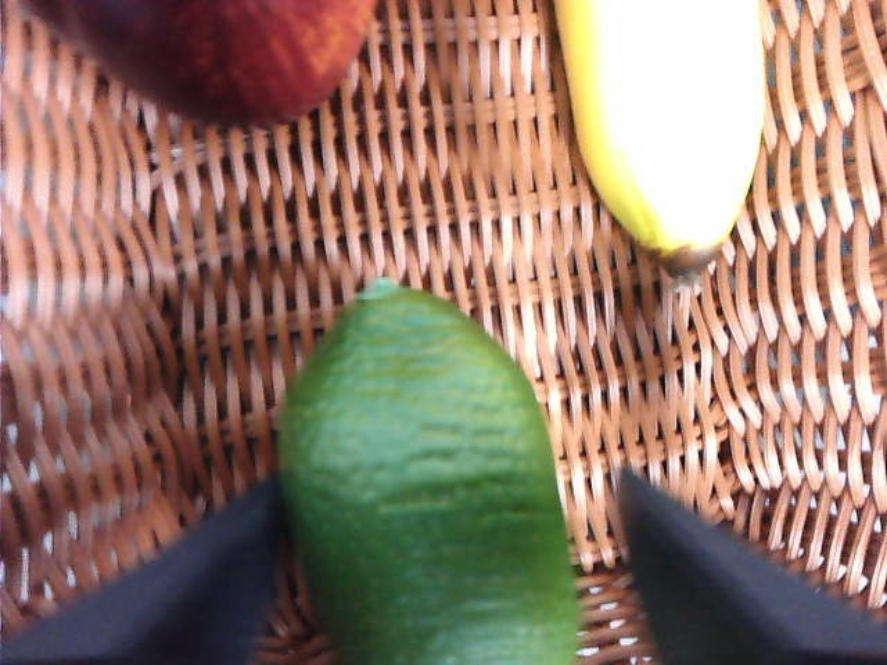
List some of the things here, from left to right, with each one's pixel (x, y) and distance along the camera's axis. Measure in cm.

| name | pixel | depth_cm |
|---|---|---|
| brown wicker basket | [165, 276] | 14.4 |
| green avocado | [417, 470] | 10.0 |
| yellow banana | [668, 100] | 12.4 |

